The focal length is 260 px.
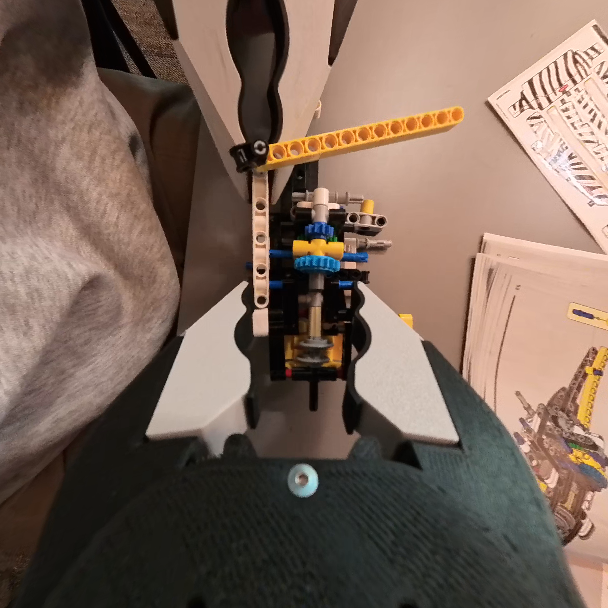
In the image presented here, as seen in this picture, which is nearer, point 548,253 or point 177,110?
point 548,253

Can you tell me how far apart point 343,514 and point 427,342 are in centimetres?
6.2

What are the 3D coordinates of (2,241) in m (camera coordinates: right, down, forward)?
(-0.131, -0.027, 0.111)

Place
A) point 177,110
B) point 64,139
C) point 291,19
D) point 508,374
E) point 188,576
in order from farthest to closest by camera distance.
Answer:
1. point 177,110
2. point 508,374
3. point 64,139
4. point 291,19
5. point 188,576

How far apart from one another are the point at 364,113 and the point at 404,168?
48mm

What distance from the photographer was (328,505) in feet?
0.15

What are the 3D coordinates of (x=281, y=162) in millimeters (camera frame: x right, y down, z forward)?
(-10, -63, 115)

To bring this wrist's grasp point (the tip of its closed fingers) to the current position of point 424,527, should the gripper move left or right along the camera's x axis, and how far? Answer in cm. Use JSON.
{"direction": "right", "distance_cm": 2.1}

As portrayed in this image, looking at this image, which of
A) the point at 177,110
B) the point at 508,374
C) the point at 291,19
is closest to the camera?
the point at 291,19

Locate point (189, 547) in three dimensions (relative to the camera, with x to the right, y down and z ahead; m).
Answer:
(-0.019, 0.040, 0.042)

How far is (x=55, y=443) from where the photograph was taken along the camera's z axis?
144 mm

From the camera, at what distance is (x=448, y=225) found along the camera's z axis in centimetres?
18.0

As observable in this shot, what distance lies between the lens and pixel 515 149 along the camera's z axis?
184mm

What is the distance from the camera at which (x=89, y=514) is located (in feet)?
0.16

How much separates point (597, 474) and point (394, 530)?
20.1cm

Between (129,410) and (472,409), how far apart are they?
9.0cm

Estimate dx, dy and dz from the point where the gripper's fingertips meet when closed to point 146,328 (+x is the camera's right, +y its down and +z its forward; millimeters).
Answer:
(-100, 30, 8)

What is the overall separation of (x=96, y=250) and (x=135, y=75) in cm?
19.4

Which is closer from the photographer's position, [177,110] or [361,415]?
[361,415]

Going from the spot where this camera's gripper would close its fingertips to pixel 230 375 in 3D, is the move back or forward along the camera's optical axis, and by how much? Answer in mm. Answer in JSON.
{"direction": "back", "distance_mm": 76}

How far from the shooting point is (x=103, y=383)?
0.15 m

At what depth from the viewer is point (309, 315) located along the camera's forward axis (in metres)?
0.13

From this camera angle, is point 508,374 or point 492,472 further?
point 508,374

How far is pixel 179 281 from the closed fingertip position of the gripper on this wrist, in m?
0.09

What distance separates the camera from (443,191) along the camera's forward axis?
7.11 inches

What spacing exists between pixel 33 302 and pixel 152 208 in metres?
0.08

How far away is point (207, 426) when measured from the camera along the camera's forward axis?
63mm
